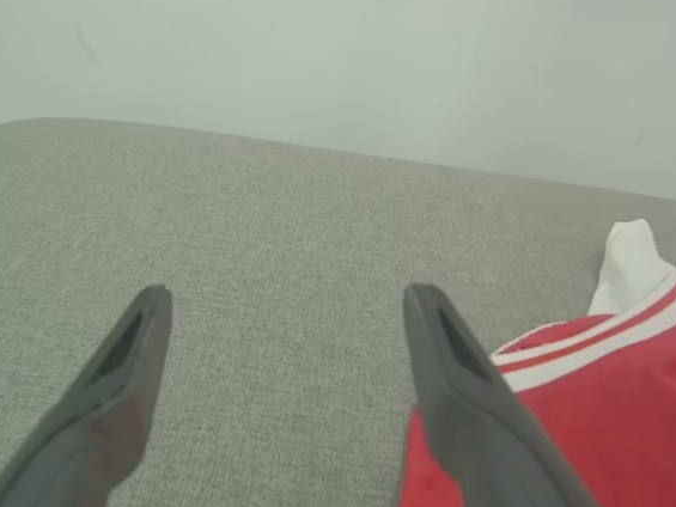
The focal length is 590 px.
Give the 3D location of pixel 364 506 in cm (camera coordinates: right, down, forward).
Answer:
(0.9, 8.7, 19.6)

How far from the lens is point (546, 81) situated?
59.1cm

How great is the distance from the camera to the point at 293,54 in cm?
58.3

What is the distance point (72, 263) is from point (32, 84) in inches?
16.55

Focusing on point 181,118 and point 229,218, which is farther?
point 181,118

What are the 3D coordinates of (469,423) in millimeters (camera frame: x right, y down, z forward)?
(18, 23, 80)

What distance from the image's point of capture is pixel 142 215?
0.327 metres

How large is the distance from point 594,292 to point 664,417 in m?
0.135

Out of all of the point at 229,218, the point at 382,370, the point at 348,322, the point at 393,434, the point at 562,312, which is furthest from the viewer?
the point at 229,218

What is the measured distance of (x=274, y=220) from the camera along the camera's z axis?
33.8 centimetres

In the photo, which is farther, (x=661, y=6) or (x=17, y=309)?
(x=661, y=6)

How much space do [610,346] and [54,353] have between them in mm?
217

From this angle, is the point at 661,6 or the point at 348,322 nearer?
the point at 348,322

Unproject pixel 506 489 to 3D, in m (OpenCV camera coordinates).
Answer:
(0.020, 0.028, 0.070)

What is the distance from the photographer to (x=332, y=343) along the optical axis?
25.6 cm

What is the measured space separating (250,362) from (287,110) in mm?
418

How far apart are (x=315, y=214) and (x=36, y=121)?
301 mm

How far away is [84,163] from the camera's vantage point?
1.259 feet

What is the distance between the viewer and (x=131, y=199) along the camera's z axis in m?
0.344

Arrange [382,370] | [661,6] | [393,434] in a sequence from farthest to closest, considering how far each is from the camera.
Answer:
[661,6] > [382,370] > [393,434]

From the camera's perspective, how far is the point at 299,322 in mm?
265

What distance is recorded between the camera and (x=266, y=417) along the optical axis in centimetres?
21.9
